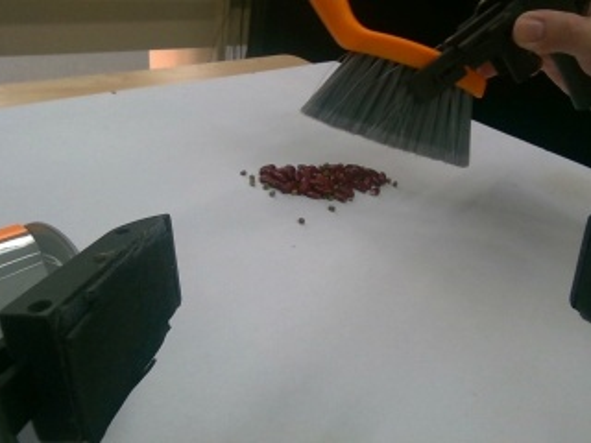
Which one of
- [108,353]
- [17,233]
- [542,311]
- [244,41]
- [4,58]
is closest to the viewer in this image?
[108,353]

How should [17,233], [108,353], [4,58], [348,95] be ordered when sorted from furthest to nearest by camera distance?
[4,58] > [348,95] > [17,233] > [108,353]

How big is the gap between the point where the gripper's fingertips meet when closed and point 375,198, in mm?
247

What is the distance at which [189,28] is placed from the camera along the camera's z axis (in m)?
1.656

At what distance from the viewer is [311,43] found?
132.2cm

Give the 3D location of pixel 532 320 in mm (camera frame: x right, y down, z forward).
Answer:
(160, 67, 256)

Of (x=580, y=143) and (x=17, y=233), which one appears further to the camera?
(x=580, y=143)

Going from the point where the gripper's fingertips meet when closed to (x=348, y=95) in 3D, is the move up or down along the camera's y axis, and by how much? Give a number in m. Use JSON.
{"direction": "up", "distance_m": 0.100}

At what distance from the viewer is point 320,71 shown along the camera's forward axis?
0.644m

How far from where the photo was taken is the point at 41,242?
0.772 feet

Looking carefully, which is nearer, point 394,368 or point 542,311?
point 394,368

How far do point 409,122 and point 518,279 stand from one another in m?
0.146

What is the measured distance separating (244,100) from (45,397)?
459 mm

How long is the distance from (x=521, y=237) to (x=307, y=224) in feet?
0.633

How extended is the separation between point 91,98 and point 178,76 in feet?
0.452

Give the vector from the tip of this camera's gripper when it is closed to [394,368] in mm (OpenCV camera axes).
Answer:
(33, 77, 102)

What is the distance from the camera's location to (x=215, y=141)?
0.389 meters

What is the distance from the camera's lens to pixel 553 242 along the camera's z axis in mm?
336

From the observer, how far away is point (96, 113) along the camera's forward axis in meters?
0.397

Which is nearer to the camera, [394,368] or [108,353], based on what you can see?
[108,353]

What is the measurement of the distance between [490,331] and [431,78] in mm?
181

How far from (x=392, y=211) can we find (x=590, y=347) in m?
0.171

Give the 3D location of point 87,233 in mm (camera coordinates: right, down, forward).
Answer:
(-128, 7, 261)

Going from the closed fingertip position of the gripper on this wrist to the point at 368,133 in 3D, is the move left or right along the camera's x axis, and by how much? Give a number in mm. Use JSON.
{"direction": "right", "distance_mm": 37}

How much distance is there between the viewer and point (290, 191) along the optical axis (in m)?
0.335

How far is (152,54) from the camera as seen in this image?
166.6cm

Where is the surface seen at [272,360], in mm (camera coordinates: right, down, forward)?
(-11, 71, 206)
